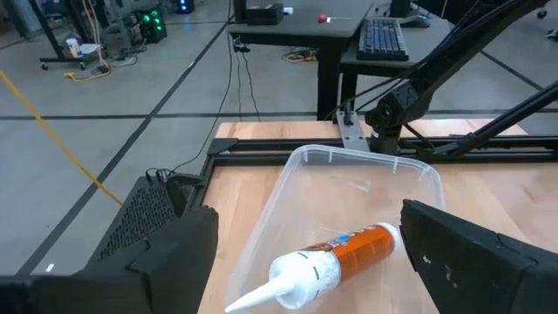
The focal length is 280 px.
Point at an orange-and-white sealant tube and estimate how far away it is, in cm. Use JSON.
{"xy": [309, 270], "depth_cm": 26.3}
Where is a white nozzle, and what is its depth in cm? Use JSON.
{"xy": [280, 286], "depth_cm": 25.2}
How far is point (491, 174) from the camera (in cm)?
55.5
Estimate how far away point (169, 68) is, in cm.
340.6
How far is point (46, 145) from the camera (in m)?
2.21
